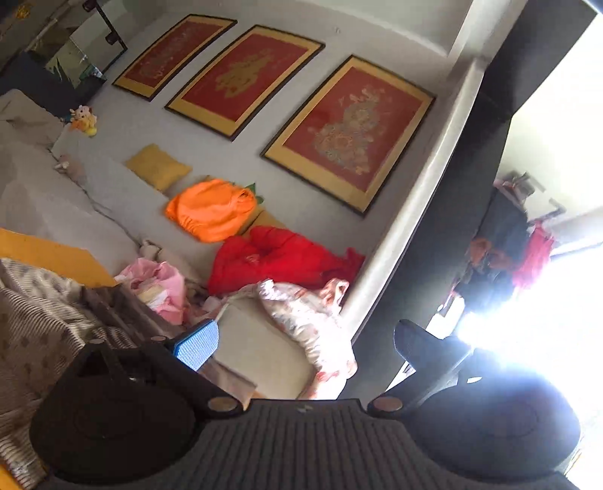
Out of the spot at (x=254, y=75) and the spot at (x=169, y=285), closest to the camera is the spot at (x=169, y=285).
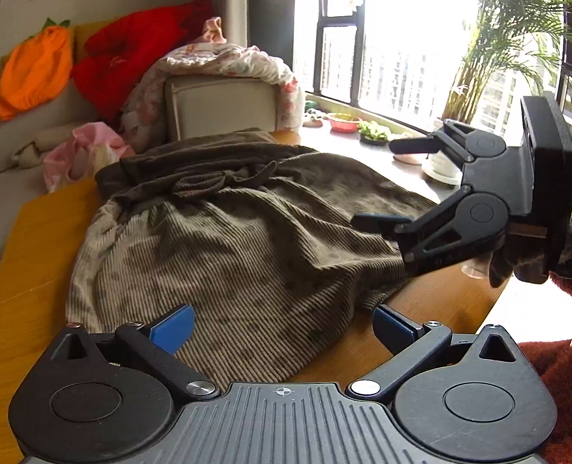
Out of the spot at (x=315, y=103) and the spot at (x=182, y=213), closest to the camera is the spot at (x=182, y=213).
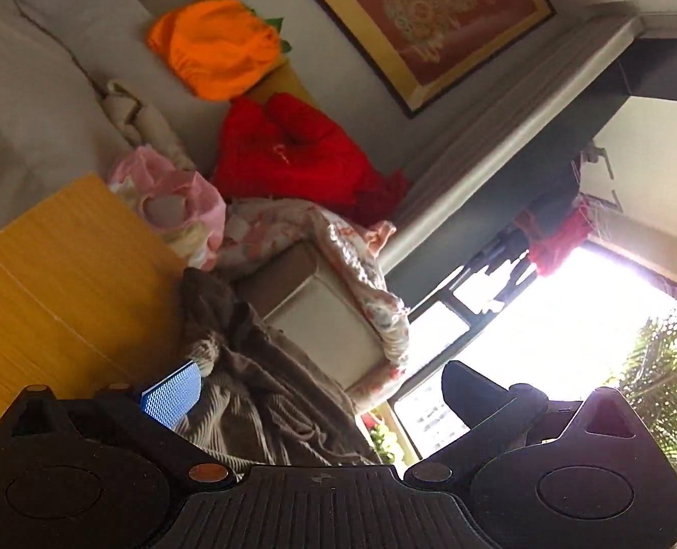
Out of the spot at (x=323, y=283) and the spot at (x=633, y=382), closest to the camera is the spot at (x=323, y=283).
